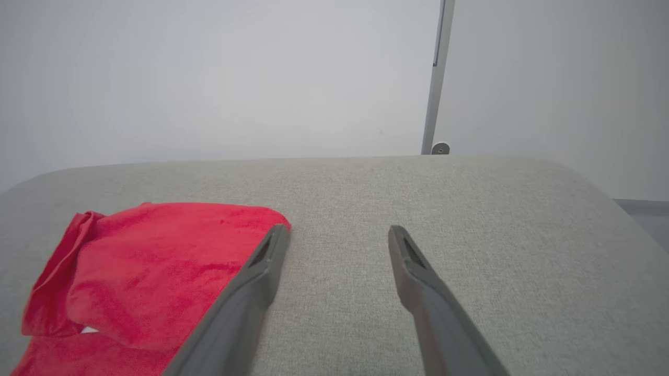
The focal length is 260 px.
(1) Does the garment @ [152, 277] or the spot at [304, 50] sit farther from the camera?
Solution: The spot at [304, 50]
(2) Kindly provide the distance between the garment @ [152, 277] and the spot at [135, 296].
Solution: 1.6 cm
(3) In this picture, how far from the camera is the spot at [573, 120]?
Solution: 58.3 cm
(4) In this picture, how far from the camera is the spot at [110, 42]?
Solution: 53.4 cm
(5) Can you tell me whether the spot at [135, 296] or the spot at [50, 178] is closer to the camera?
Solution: The spot at [135, 296]
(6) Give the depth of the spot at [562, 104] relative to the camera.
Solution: 56.6 cm
